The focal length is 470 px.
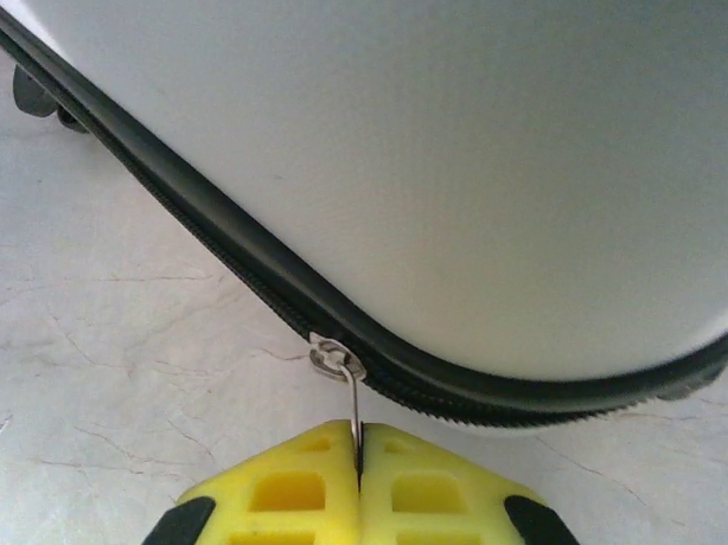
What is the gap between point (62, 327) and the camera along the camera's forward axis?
0.255 meters

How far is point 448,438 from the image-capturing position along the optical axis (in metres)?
0.188

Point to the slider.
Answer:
(334,363)

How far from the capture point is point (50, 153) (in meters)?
0.336

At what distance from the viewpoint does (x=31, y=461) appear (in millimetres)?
219

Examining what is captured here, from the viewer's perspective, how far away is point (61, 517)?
20.3 cm

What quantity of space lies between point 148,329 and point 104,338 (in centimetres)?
2.6

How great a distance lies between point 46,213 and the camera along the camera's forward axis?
0.304m

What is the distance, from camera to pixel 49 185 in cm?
31.8

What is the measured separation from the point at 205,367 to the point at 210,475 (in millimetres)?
50

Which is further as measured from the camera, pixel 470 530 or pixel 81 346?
pixel 81 346

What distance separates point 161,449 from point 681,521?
20.7 cm

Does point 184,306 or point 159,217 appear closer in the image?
point 184,306

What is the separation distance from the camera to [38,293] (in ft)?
0.890

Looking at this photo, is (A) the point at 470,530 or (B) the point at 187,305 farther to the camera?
(B) the point at 187,305

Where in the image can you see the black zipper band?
(216, 254)

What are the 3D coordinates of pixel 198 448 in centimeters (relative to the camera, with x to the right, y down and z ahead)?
(-7.4, 7.9, 20.6)

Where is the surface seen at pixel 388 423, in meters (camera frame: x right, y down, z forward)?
(0.010, 0.064, 0.196)

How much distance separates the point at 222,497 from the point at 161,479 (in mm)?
166
